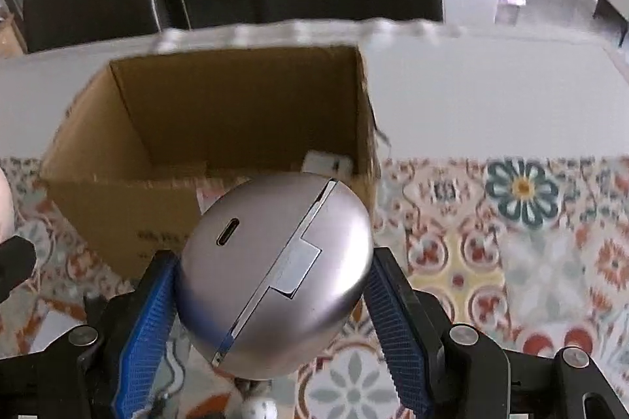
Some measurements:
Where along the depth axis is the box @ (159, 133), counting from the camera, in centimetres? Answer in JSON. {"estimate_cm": 41.2}
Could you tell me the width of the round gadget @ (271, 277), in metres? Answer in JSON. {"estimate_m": 0.047}
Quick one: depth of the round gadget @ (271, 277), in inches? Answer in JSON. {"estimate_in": 3.8}
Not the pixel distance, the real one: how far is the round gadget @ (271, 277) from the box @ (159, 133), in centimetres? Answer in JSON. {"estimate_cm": 34.3}
